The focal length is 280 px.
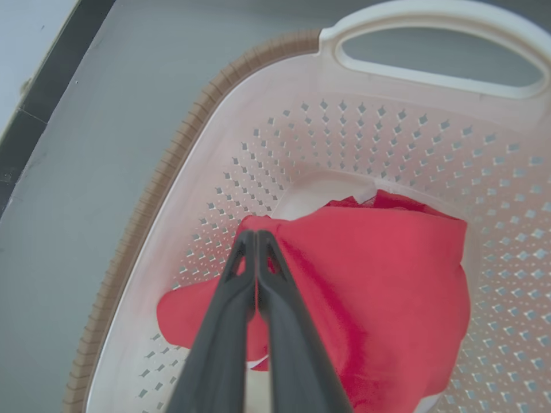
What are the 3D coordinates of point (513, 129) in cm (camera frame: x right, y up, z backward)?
(12.5, 4.0, -14.8)

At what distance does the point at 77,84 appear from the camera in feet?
1.413

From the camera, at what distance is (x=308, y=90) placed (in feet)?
0.565

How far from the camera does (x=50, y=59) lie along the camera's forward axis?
0.394 m

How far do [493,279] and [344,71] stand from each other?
203 millimetres

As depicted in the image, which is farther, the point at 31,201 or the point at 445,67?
the point at 31,201

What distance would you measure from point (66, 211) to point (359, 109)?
0.447 metres

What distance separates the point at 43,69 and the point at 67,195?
196mm

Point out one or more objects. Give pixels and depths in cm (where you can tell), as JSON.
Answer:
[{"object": "red clothing", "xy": [381, 269]}, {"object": "basket", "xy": [410, 132], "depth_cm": 18.6}]

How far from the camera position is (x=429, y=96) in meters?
0.155

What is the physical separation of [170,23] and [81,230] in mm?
340

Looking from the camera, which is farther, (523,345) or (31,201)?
(31,201)

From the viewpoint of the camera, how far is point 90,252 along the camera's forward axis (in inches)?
15.14

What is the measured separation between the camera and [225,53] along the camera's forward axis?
39.0 cm

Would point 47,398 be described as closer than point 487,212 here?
No

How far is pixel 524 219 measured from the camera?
0.187 m

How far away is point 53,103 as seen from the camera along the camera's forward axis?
420 mm

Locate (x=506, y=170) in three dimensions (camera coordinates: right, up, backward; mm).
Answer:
(141, 22, -173)
